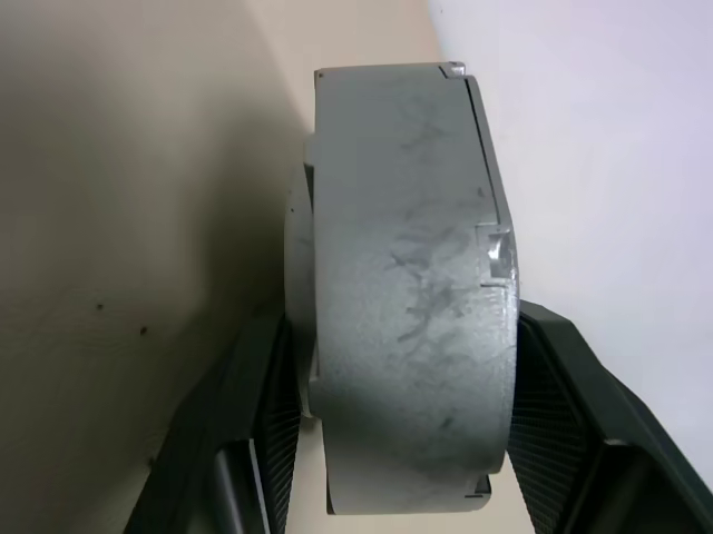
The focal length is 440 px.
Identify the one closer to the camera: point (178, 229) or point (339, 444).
point (339, 444)
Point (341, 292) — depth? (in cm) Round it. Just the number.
6
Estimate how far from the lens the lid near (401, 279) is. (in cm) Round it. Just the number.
6
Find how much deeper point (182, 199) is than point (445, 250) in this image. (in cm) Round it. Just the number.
3
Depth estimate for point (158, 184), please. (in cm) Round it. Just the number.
9
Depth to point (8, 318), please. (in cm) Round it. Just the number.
6
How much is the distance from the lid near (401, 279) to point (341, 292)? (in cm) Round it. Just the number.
1
